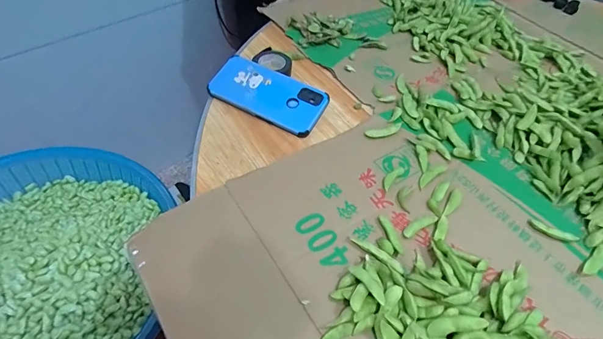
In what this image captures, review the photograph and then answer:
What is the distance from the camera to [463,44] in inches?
25.22

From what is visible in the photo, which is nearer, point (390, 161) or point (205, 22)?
point (390, 161)

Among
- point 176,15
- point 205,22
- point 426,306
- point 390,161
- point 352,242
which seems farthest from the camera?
point 205,22

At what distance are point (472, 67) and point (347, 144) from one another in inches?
11.47

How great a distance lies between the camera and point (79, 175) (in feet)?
2.041

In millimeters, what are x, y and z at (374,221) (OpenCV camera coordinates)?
(82, 58, 407)

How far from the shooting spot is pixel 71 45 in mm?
747

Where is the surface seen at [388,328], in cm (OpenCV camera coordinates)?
(7.7, 14.1, 32.0)

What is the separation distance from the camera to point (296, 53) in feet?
1.929

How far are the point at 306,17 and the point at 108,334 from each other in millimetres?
573

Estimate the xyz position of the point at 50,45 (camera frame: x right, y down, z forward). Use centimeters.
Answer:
(-46.6, -23.1, 67.1)

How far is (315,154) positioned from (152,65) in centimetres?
78.5

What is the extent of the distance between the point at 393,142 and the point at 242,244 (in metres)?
0.240

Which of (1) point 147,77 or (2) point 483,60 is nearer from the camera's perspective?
(2) point 483,60

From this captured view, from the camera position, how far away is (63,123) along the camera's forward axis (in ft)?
2.823

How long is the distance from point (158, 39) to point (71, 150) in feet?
1.726

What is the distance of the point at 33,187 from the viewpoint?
23.52 inches

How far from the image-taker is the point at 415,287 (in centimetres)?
33.8

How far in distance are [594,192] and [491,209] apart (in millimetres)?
129

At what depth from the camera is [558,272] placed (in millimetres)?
383

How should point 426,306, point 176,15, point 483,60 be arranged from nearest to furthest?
point 426,306 → point 483,60 → point 176,15

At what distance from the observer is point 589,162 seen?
1.434 ft
